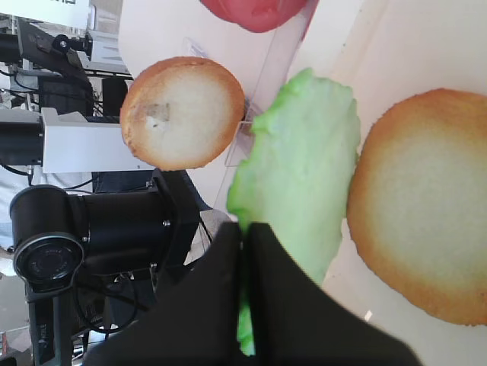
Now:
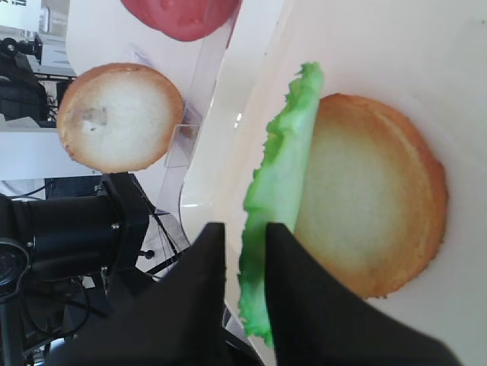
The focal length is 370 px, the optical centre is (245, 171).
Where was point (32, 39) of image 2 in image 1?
[82, 36]
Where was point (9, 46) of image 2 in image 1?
[61, 42]
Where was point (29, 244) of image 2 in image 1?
[84, 239]
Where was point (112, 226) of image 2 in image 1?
[164, 224]
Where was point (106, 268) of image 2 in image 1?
[155, 264]
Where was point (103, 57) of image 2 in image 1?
[156, 52]
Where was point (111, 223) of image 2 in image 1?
[162, 220]
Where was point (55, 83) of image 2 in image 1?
[100, 79]
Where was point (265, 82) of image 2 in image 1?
[341, 77]
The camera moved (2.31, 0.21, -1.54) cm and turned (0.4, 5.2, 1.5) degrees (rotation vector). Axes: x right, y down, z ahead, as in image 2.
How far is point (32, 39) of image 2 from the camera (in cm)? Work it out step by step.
In image 1: (82, 36)
Lens distortion: small
Without the rotation = (82, 36) rotated by (-0.4, -5.2, -1.5) degrees = (37, 38)
Parallax in x = 37 − 32 = 5 px, too small to triangulate
Depth by eye ≈ 105.8 cm
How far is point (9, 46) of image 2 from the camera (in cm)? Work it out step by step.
In image 1: (61, 42)
Lens distortion: small
Without the rotation = (61, 42) rotated by (-0.4, -5.2, -1.5) degrees = (14, 44)
Parallax in x = 14 − 9 = 5 px, too small to triangulate
Depth by eye ≈ 101.2 cm
